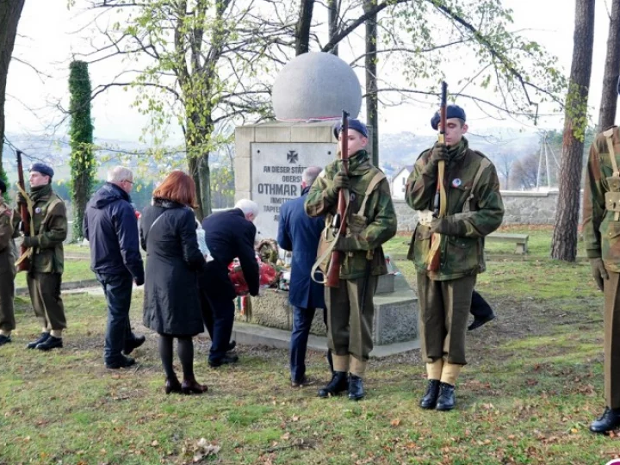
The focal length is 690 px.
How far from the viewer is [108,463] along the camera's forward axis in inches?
168

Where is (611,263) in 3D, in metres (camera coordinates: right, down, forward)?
(1.90, 0.20, 4.32)

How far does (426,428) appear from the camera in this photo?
4.63m

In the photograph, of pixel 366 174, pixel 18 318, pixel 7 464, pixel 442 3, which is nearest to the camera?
pixel 7 464

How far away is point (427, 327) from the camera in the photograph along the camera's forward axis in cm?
504

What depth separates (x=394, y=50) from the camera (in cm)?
1396

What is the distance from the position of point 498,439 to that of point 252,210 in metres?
3.16

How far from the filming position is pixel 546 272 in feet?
40.1

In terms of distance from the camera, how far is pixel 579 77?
506 inches

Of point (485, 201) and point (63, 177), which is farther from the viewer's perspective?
point (63, 177)

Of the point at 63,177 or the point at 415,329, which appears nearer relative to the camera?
the point at 415,329

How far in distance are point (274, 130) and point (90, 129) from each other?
694 inches

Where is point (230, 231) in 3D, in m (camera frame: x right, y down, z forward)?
(-0.73, -0.01, 6.38)

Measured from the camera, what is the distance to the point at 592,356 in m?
6.47

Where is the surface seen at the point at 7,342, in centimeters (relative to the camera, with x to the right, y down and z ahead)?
(-343, 125, 787)

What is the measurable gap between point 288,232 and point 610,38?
32.4ft

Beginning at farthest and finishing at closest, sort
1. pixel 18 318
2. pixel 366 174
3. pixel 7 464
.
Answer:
pixel 18 318 > pixel 366 174 > pixel 7 464

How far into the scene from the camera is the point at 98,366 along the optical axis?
22.3 feet

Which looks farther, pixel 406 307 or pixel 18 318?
pixel 18 318

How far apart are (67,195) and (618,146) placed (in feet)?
77.8

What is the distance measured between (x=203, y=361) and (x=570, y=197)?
30.1ft

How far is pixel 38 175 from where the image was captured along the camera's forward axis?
7.26 m

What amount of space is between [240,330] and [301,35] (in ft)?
22.7
